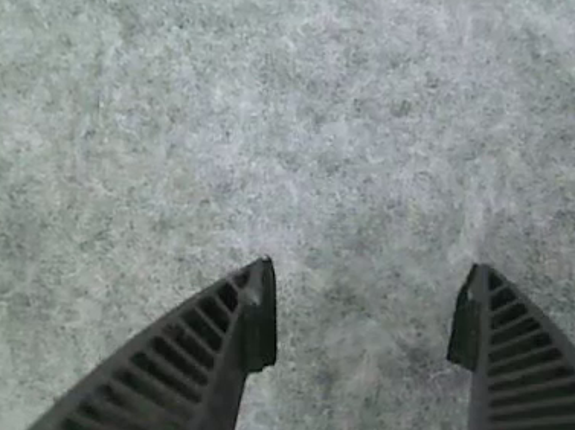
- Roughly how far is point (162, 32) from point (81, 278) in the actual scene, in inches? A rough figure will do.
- about 3 inches
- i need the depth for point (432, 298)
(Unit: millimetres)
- about 163 millimetres
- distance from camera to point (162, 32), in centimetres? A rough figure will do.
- about 19 centimetres
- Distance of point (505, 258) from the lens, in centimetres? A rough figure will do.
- about 17 centimetres
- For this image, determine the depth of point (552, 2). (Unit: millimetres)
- about 186 millimetres
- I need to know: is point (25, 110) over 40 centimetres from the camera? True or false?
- false
